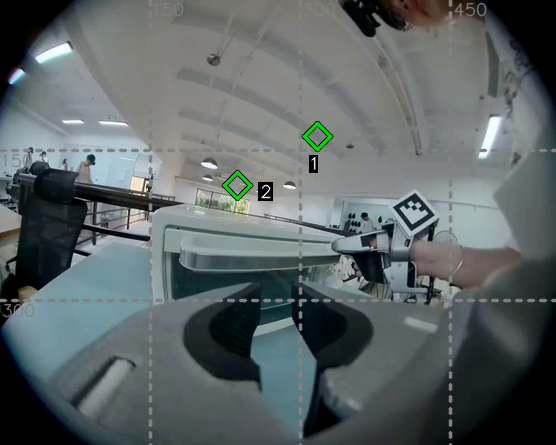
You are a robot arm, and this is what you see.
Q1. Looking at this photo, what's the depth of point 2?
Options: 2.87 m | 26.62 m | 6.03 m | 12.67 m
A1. 6.03 m

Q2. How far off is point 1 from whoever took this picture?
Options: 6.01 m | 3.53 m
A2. 3.53 m

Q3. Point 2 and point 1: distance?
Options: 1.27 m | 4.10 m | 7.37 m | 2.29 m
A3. 4.10 m

